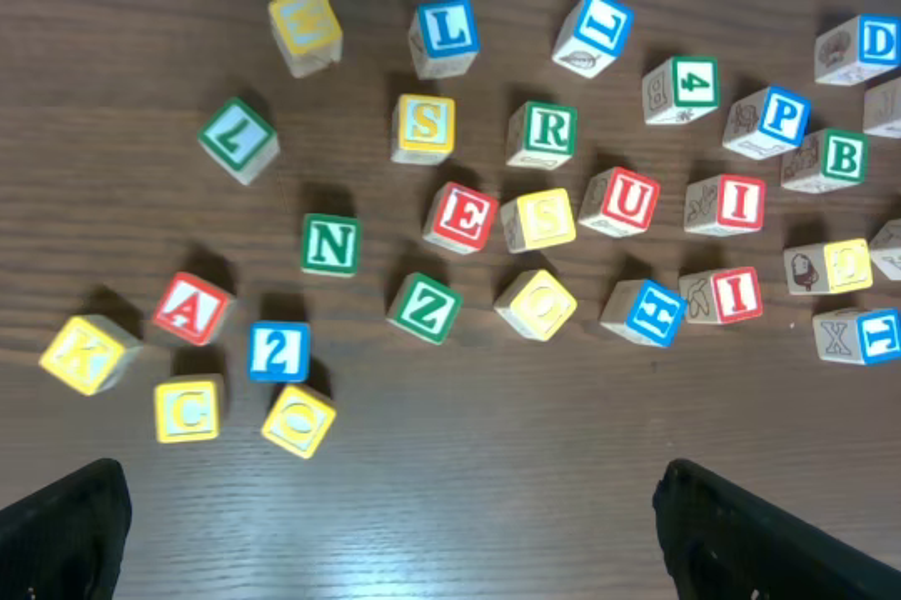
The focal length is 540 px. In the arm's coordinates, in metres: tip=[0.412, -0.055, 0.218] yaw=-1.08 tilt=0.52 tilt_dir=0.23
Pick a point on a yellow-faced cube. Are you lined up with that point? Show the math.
Yellow-faced cube: pixel (301, 419)
Spot straight below the gripper: (329, 374)
Offset right in the image ≈ -0.015 m
Offset up in the image ≈ -0.020 m
Image right, in the arm's axes = (cos(yaw), sin(yaw)) = (cos(-1.08), sin(-1.08)) = (0.471, -0.882)
Image up, in the arm's axes = (-sin(yaw), cos(yaw)) = (0.882, 0.471)
Move = offset right × image right + offset up × image up = -0.015 × (0.471, -0.882) + (-0.020) × (0.882, 0.471) = (-0.025, 0.004) m
New position = tip + move = (0.412, -0.055) + (-0.025, 0.004) = (0.387, -0.051) m
Length of the move = √((-0.025)² + 0.004²) = 0.025 m
Lined up (within 0.02 m)? 0.025 ≥ 0.02, so no
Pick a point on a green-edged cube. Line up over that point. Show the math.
Green-edged cube: pixel (329, 232)
Spot straight below the gripper: (329, 374)
Offset right in the image ≈ -0.002 m
Offset up in the image ≈ 0.078 m
Image right, in the arm's axes = (cos(yaw), sin(yaw)) = (cos(-1.08), sin(-1.08)) = (0.471, -0.882)
Image up, in the arm's axes = (-sin(yaw), cos(yaw)) = (0.882, 0.471)
Move = offset right × image right + offset up × image up = -0.002 × (0.471, -0.882) + 0.078 × (0.882, 0.471) = (0.068, 0.039) m
New position = tip + move = (0.412, -0.055) + (0.068, 0.039) = (0.480, -0.016) m
Length of the move = √(0.068² + 0.039²) = 0.078 m
Lined up before moving (within 0.02 m)? 0.078 ≥ 0.02, so no
